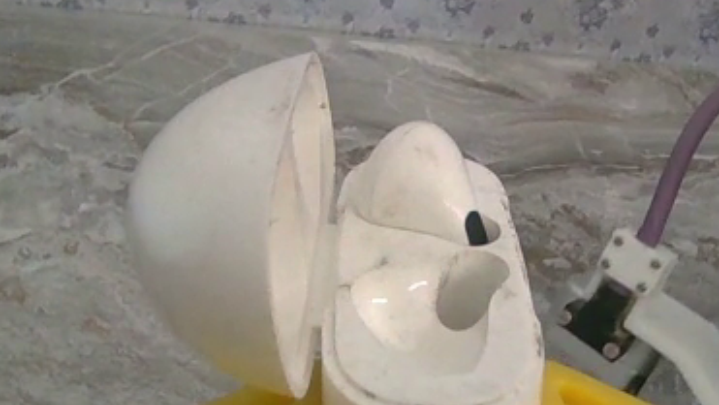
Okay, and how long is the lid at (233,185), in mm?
29 mm
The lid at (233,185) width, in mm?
19 mm
